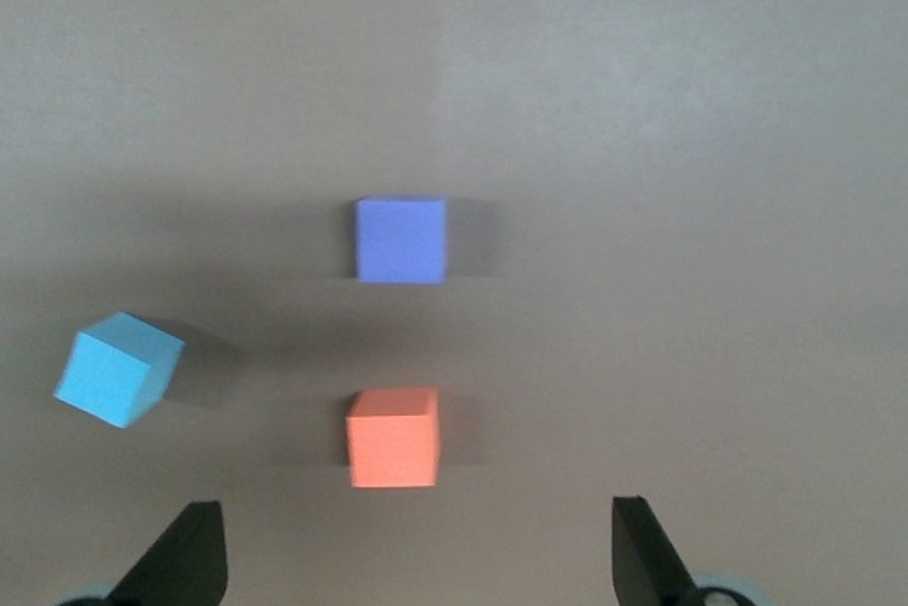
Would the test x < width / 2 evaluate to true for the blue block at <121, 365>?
yes

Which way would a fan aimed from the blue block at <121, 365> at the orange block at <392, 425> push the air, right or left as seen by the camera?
right

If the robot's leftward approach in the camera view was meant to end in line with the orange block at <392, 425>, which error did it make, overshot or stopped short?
stopped short

